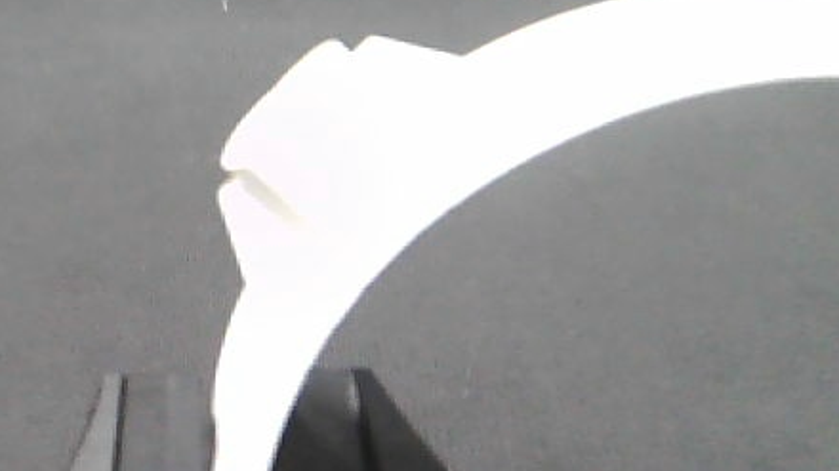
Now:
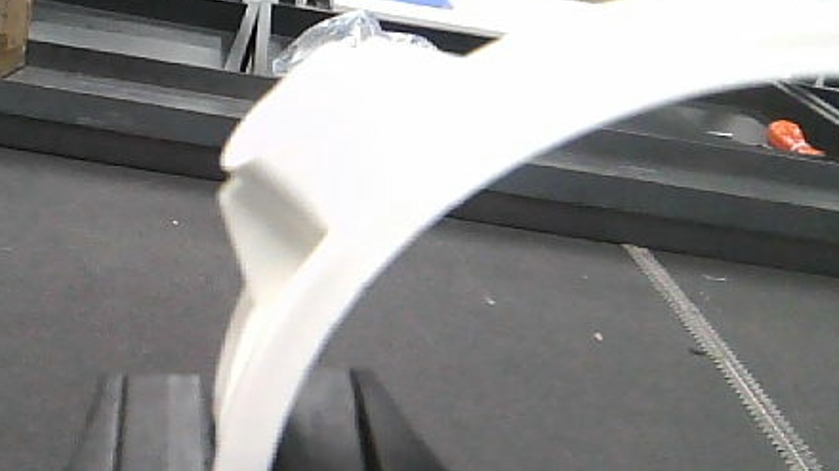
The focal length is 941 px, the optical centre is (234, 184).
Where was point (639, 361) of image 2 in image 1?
hidden
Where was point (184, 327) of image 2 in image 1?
hidden
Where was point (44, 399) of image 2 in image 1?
[114, 229]
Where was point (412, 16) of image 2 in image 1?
out of view
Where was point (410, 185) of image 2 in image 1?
moved
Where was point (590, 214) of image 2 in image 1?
out of view
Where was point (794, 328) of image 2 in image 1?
out of view
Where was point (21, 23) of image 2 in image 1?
out of view
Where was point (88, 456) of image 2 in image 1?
on the gripper
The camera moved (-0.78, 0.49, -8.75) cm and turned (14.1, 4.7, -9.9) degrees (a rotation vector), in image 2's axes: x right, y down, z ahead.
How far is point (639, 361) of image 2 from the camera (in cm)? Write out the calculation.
Same point in image 1: hidden, so can't triangulate
Depth by eye ~ 79.0 cm
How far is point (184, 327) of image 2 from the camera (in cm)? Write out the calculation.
Same point in image 1: hidden, so can't triangulate
Depth by eye ~ 74.2 cm
